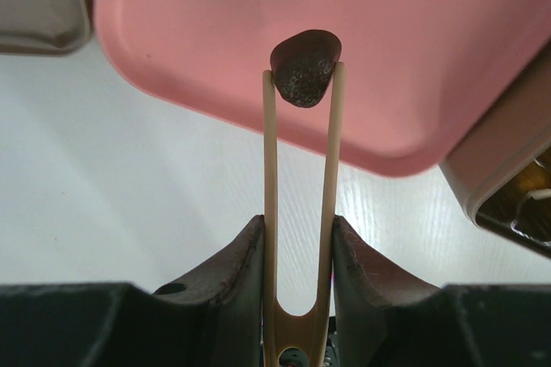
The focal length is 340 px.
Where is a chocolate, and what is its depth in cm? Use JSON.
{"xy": [304, 57], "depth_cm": 11.5}
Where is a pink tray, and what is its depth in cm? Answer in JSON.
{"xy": [441, 46], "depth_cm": 19.2}
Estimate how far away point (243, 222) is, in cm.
28.6
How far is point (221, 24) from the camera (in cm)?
18.1
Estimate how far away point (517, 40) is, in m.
0.189
